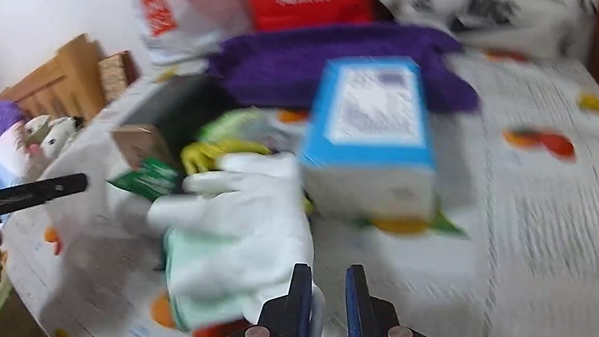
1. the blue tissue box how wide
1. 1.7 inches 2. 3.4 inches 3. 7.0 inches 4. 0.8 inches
2
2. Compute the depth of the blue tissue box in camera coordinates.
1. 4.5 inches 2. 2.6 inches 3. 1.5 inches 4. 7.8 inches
4
